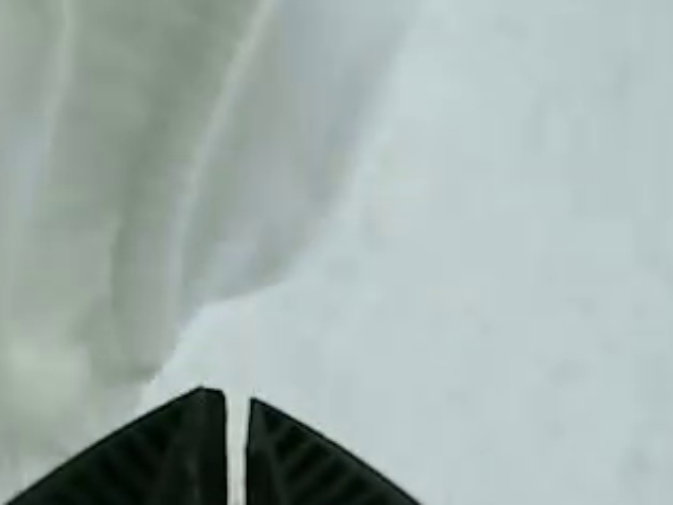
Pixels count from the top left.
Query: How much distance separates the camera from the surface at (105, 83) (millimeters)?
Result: 136 mm
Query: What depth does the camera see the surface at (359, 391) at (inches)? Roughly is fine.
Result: 6 in
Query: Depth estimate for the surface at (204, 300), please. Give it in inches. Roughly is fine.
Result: 6 in
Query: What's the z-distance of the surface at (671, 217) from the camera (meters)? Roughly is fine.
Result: 0.15 m
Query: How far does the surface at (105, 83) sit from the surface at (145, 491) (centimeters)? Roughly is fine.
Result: 6 cm
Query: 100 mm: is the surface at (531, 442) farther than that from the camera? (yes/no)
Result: yes
